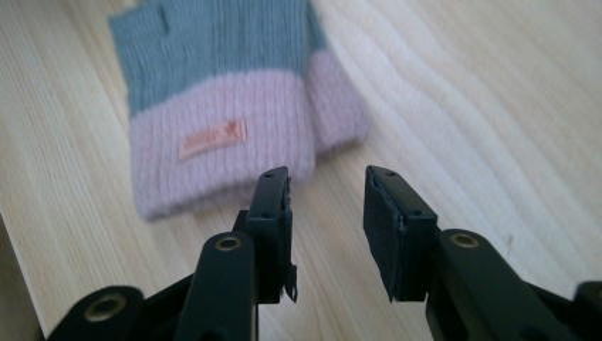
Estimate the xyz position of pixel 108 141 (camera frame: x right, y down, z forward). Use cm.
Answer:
(-10.8, -1.6, 17.3)

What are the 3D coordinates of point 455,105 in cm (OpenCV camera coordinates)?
(7.9, -3.3, 15.7)

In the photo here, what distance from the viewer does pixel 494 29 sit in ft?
0.534

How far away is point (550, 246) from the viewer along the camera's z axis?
0.462 feet

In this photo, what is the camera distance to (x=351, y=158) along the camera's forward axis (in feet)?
0.515

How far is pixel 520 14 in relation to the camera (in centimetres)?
16.3

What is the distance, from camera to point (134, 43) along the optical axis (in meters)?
0.171

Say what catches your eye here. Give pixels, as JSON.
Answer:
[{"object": "pink cuff", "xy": [220, 139]}]

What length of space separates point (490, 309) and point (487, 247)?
2.0cm

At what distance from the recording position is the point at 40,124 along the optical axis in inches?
7.08

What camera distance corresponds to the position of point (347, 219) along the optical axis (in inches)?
5.97

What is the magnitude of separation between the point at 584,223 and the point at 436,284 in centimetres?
12.2

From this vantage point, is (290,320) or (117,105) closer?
(290,320)

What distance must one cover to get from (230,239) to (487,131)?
14.2cm

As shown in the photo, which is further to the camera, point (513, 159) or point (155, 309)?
point (513, 159)

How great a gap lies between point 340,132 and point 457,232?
0.092 meters

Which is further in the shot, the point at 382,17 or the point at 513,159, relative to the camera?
the point at 382,17

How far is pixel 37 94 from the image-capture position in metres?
0.184
